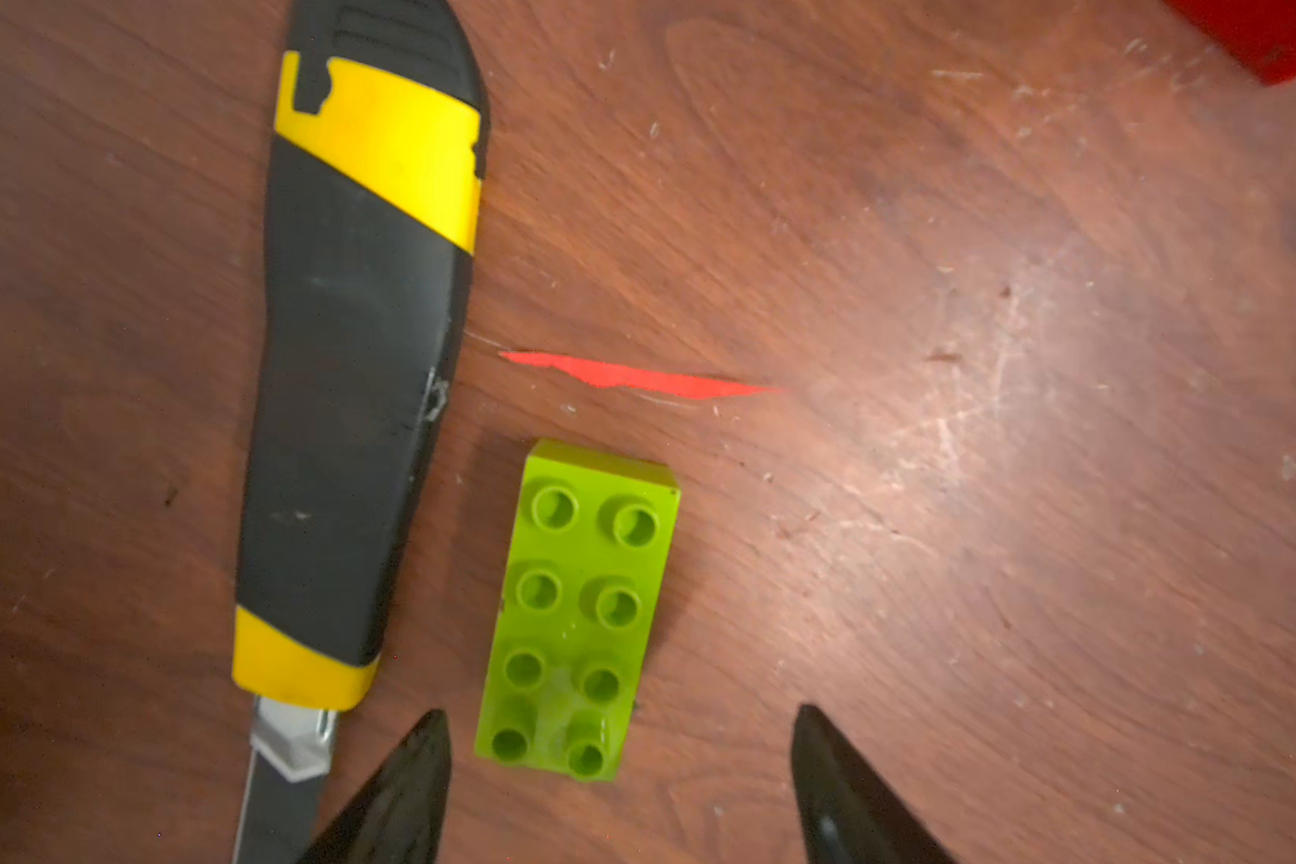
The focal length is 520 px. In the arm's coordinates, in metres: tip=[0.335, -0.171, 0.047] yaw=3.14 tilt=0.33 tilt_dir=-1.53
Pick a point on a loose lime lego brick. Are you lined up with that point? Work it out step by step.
Loose lime lego brick: pixel (579, 609)
Spot straight below the gripper: (629, 676)
Offset right in the picture ≈ -0.010 m
Offset up in the picture ≈ 0.013 m
Picture right, in the arm's axes = (cos(yaw), sin(yaw)) = (cos(3.14), sin(3.14)) = (-1.000, 0.002)
Picture up, in the arm's axes = (-sin(yaw), cos(yaw)) = (-0.002, -1.000)
Move = offset right × picture right + offset up × picture up = -0.010 × (-1.000, 0.002) + 0.013 × (-0.002, -1.000) = (0.010, -0.013) m
Target = tip + move = (0.335, -0.171) + (0.010, -0.013) = (0.345, -0.184) m
Length of the move = √(0.010² + (-0.013)²) = 0.016 m
Lined up (within 0.02 m)? 0.016 < 0.02, so yes
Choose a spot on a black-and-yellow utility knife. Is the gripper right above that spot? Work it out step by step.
Black-and-yellow utility knife: pixel (362, 350)
Spot straight below the gripper: (629, 676)
Offset right in the picture ≈ -0.053 m
Offset up in the picture ≈ 0.063 m
Picture right, in the arm's axes = (cos(yaw), sin(yaw)) = (cos(3.14), sin(3.14)) = (-1.000, 0.002)
Picture up, in the arm's axes = (-sin(yaw), cos(yaw)) = (-0.002, -1.000)
Move = offset right × picture right + offset up × picture up = -0.053 × (-1.000, 0.002) + 0.063 × (-0.002, -1.000) = (0.053, -0.063) m
Target = tip + move = (0.335, -0.171) + (0.053, -0.063) = (0.388, -0.234) m
Length of the move = √(0.053² + (-0.063)²) = 0.082 m
Lined up (within 0.02 m)? 0.082 ≥ 0.02, so no
